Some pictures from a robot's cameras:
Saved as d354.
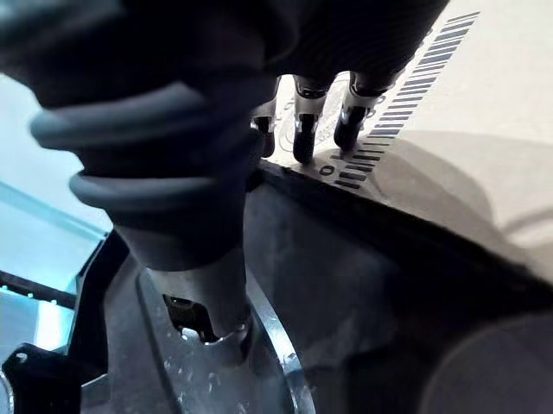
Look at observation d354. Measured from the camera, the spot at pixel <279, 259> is 12.8 cm away.
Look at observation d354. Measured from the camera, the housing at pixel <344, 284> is 10.2 cm away.
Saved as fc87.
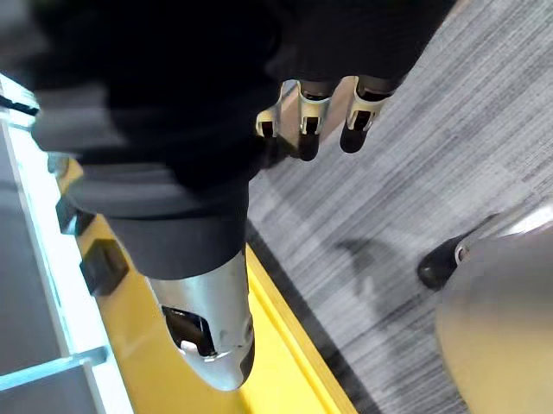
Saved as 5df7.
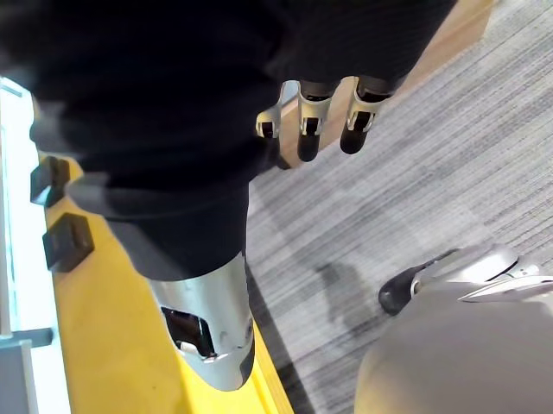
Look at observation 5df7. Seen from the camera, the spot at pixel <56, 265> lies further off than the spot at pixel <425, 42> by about 56.3 cm.
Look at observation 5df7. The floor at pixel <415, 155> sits 60.6 cm from the camera.
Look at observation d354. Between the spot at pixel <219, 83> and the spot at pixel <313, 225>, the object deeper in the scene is the spot at pixel <313, 225>.
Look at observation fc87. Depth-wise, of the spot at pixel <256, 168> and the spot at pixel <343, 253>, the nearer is the spot at pixel <256, 168>.
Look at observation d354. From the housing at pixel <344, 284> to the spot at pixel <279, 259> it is 3.6 cm.
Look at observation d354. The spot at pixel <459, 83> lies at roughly 10.8 cm from the camera.
